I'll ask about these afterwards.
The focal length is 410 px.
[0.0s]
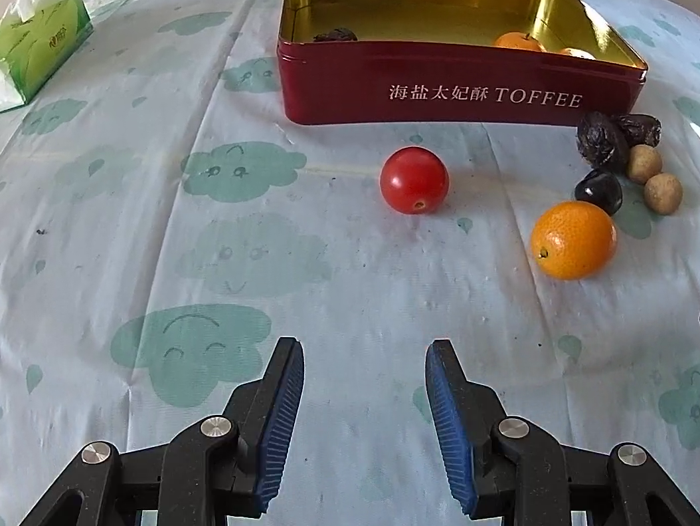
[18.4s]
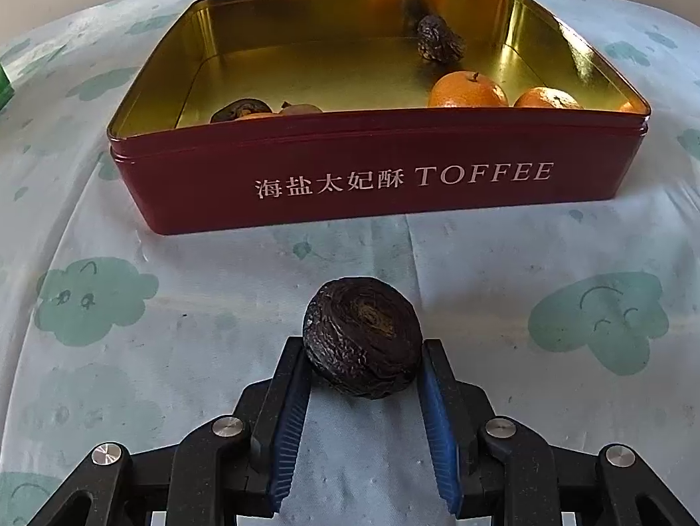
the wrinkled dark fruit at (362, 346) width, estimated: 1.3in
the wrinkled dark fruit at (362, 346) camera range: 4.1in
